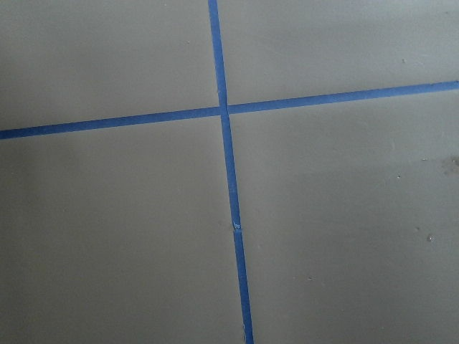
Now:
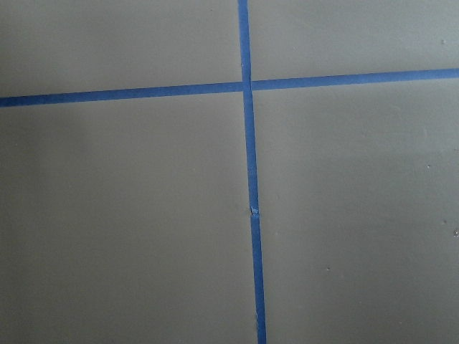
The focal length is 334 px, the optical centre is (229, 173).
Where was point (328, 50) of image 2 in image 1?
[297, 74]
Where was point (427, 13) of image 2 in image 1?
[387, 36]
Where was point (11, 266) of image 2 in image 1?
[10, 289]
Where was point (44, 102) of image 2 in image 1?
[37, 133]
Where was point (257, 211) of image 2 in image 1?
[239, 226]
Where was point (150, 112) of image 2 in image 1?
[136, 138]
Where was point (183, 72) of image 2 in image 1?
[165, 100]
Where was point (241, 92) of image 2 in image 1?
[219, 116]
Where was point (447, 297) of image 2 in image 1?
[425, 301]
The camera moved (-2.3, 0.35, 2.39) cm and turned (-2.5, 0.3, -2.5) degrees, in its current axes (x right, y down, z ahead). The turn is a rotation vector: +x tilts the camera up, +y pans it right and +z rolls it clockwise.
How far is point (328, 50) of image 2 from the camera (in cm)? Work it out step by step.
Same point in image 1: (297, 74)
Lens distortion: small
Corrected for the turn = (297, 74) rotated by (2.5, -0.3, 2.5) degrees = (301, 61)
Disparity in x = 301 - 328 = -27 px
Pixels from centre = 301 - 229 = 72 px
Depth = (focal length * move right - pixels from centre * move ahead) / disparity = (334 * (-2.3) - 72 * 2.39) / (-27) = (-768.2 - 172.08) / (-27) = -940.28 / (-27) = 34.8 cm
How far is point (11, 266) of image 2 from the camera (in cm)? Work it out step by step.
Same point in image 1: (10, 289)
Lens distortion: small
Corrected for the turn = (10, 289) rotated by (2.5, -0.3, 2.5) degrees = (6, 264)
Disparity in x = 6 - 11 = -5 px, too small to triangulate
Depth by eye ≈ 36.5 cm
